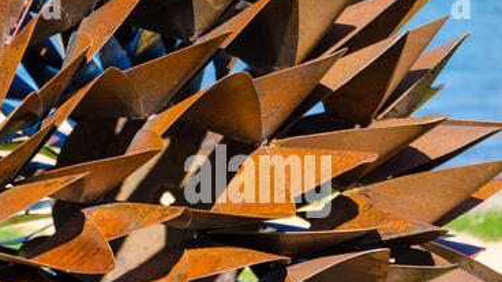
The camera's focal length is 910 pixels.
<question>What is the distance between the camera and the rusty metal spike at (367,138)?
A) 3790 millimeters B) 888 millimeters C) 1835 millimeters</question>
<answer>C</answer>
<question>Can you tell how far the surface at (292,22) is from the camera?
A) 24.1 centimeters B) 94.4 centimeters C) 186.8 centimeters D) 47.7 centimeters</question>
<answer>C</answer>
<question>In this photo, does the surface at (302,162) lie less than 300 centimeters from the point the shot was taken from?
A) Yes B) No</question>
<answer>A</answer>
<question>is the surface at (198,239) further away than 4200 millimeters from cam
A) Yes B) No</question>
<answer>B</answer>
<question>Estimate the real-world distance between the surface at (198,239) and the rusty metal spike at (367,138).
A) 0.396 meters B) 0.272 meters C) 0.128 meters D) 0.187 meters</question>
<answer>A</answer>
